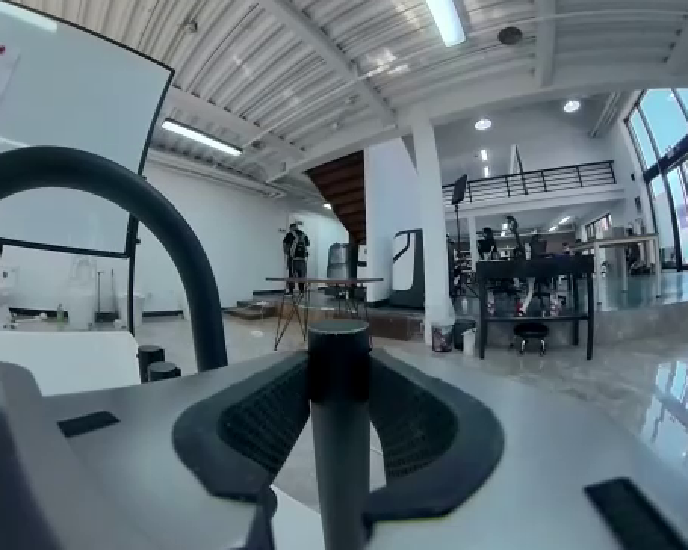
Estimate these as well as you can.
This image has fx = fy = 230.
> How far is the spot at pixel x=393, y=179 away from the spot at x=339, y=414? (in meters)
About 3.80 m.
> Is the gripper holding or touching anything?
A dark upright cylindrical post stands between the two black jaws, although it is unclear whether it is a held object or part of the device.
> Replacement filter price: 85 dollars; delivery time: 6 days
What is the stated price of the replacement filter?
85 dollars
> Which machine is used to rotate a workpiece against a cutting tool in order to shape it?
A lathe
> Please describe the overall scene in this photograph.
The photograph shows a bright, spacious interior with white walls, a corrugated ceiling and a shiny floor. Tables, equipment and a white column stand in the background, and an upper level with a dark railing is visible on the right. Black and grey parts of the device carrying the camera fill the foreground.
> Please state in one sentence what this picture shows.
The picture shows a wide-angle view of a large, workshop-like room, seen from a device with black jaws in the foreground.
